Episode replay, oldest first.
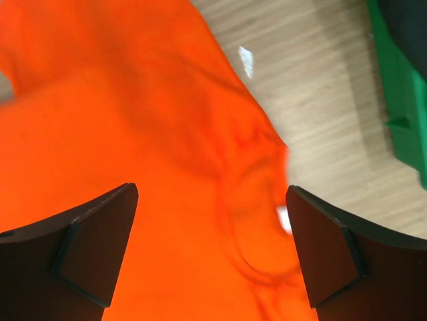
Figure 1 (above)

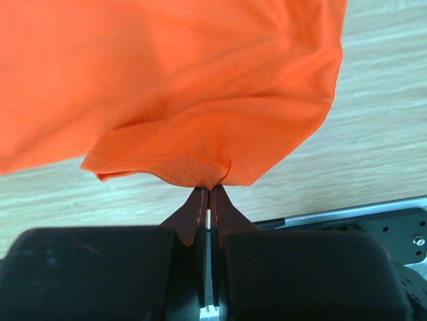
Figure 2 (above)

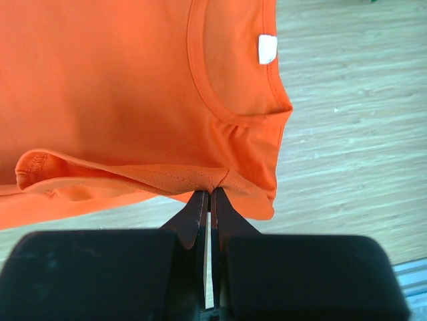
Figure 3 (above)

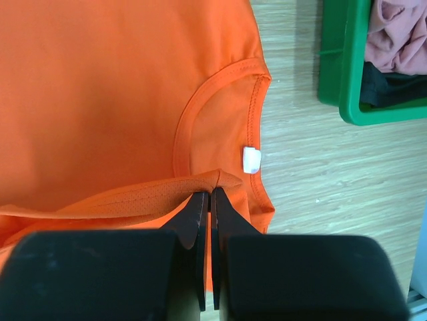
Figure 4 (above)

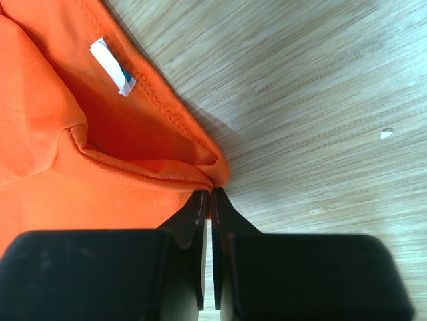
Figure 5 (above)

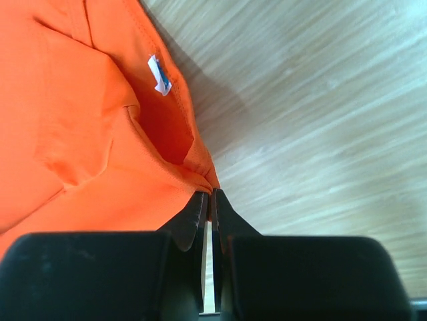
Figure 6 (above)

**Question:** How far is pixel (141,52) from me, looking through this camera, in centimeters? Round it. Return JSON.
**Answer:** {"answer_cm": 19}

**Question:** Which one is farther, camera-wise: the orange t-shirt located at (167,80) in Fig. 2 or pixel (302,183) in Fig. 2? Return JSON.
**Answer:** {"answer": "pixel (302,183) in Fig. 2"}

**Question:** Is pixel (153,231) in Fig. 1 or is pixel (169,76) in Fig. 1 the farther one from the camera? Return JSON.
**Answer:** {"answer": "pixel (153,231) in Fig. 1"}

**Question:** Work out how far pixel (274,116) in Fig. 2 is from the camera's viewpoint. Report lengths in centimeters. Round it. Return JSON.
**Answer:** {"answer_cm": 22}

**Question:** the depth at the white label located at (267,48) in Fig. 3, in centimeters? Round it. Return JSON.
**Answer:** {"answer_cm": 26}

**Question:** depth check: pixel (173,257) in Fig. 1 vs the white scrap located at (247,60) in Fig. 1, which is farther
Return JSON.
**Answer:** {"answer": "pixel (173,257) in Fig. 1"}

